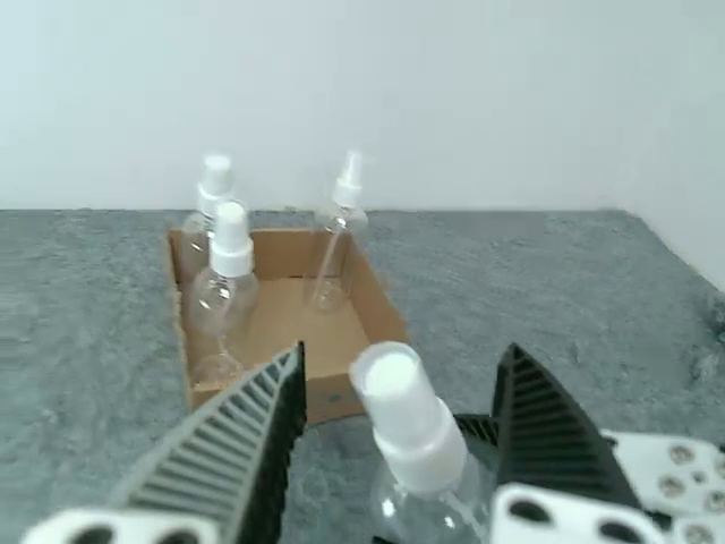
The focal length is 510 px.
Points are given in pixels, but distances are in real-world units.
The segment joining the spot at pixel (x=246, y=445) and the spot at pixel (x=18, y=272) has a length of 0.397 metres.
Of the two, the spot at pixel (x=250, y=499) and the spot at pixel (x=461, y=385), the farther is the spot at pixel (x=461, y=385).
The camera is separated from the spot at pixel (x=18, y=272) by 0.400 metres.
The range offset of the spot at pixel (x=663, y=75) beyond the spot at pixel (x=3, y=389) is 0.317 metres.
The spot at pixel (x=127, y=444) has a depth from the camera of 0.313 metres.
